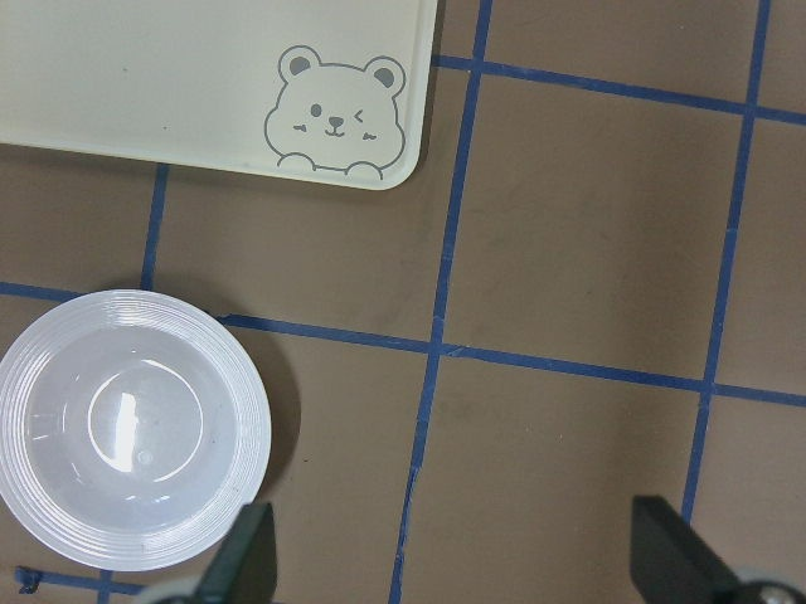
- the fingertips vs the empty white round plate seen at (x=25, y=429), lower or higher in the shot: lower
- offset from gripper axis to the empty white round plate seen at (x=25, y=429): left by 31.7 centimeters, then down by 7.2 centimeters
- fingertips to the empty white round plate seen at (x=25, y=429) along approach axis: 30.0 centimeters
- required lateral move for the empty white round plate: left
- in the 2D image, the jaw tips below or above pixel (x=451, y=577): above
